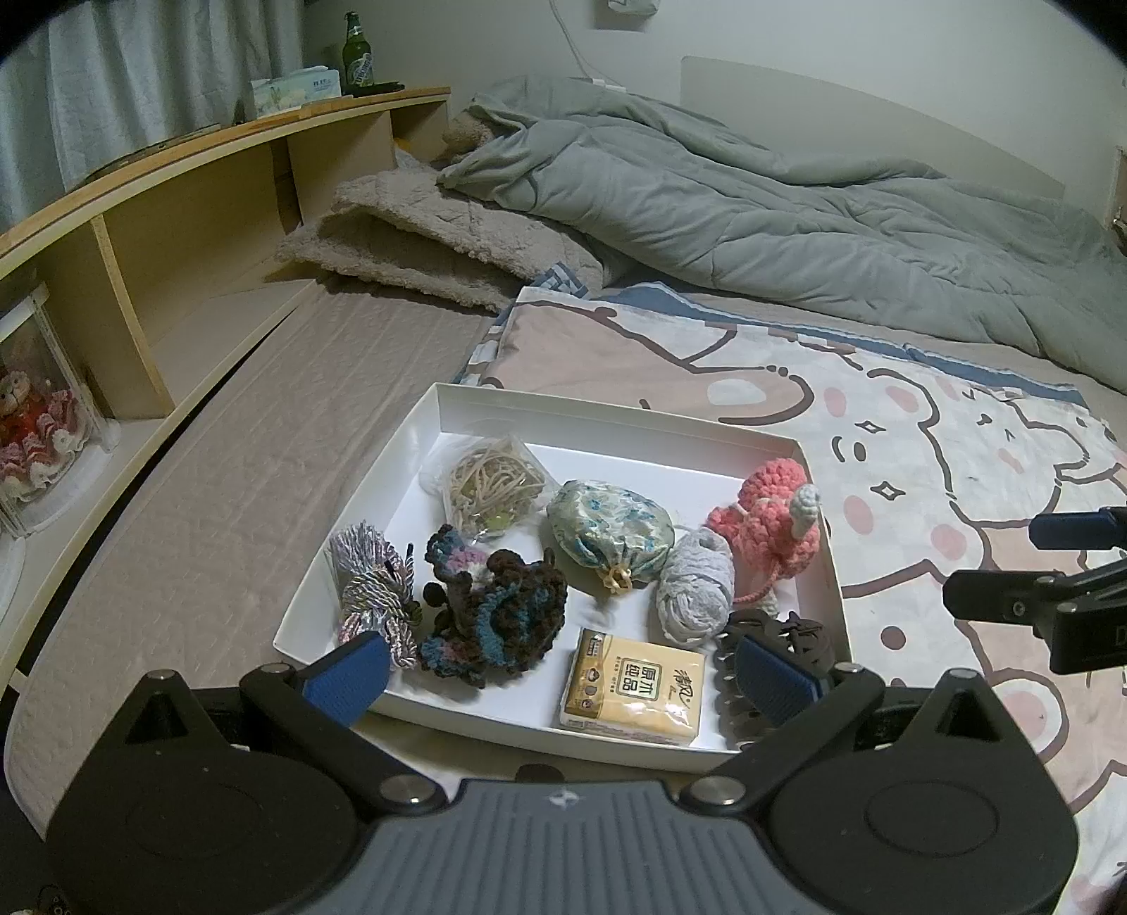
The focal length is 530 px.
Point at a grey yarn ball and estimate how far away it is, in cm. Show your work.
Pixel: (694, 594)
Endpoints: (658, 579), (734, 596)
Apparent size = sqrt((734 - 658)^2 + (596 - 579)^2) = 78 px
True size ≈ 4.8 cm
Depth = focal length * true size / apparent size = 530 * 4.8 / 78 = 32.6 cm
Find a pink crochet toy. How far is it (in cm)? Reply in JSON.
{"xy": [772, 525], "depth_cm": 31.4}
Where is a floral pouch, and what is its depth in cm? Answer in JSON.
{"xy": [608, 531], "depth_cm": 34.0}
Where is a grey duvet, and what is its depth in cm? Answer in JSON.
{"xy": [775, 218], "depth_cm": 69.6}
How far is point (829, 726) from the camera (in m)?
0.07
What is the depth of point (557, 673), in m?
0.30
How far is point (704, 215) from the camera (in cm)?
66.6
